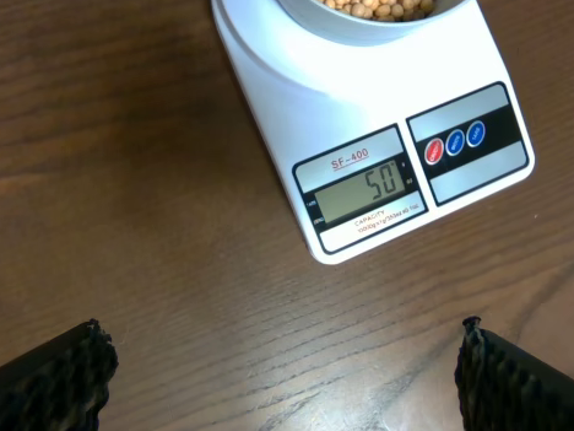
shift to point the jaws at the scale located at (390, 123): 0.059 metres right, then 0.016 metres up
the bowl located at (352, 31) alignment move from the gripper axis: 0.029 metres right, then 0.066 metres up
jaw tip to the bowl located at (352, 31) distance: 0.139 metres
